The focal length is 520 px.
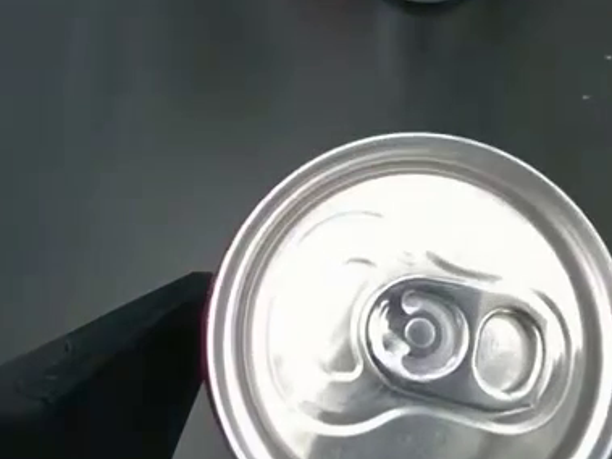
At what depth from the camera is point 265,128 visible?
0.672 ft

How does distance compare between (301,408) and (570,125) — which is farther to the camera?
(570,125)

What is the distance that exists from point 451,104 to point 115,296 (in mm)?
145

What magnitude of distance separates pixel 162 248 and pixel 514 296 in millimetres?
157

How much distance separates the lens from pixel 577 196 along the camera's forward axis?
0.614 ft

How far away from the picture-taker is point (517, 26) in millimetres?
204

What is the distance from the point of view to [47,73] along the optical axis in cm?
21.9

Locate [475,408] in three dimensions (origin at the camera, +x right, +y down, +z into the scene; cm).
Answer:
(2.0, 2.1, 6.1)

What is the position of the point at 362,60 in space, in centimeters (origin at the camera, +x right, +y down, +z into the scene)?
(2.3, -6.8, 20.7)

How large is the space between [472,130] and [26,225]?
17.3 centimetres

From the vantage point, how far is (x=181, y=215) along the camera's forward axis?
0.201 m

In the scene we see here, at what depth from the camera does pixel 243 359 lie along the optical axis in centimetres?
6.5

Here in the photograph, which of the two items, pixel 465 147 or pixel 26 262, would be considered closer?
pixel 465 147

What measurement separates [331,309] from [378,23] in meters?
0.175

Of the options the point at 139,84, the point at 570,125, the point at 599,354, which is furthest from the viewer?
the point at 139,84

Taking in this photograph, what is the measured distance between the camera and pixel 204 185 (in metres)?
0.202

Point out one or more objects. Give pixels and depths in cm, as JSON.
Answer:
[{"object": "red soda can", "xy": [422, 320], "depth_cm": 6.3}]

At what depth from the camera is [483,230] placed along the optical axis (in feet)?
0.218
